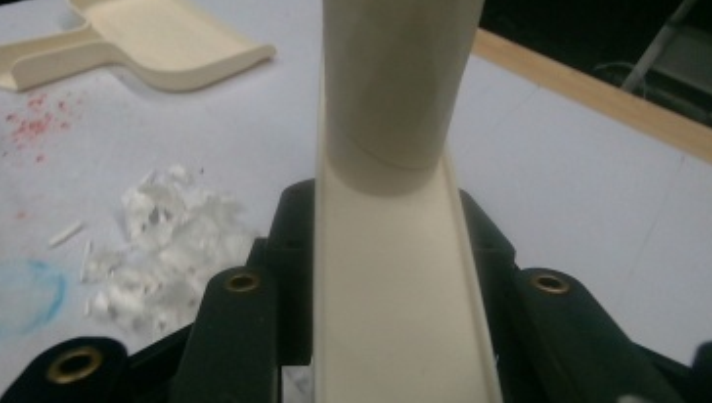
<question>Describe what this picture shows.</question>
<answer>A black gripper holds a cream-coloured object above a pale tabletop with a pile of white scraps, some scattered red bits, a blue mark and a cream dustpan.</answer>
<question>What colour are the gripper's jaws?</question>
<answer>The gripper's jaws are black.</answer>
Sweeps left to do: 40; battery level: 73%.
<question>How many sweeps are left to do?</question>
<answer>There are 40 sweeps left to do.</answer>
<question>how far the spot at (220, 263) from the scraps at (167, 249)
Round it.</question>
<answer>1in</answer>
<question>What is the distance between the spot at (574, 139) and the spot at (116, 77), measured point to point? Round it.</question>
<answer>14in</answer>
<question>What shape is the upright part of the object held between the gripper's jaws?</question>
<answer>Roughly cylindrical</answer>
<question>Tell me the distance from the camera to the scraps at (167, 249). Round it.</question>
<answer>9in</answer>
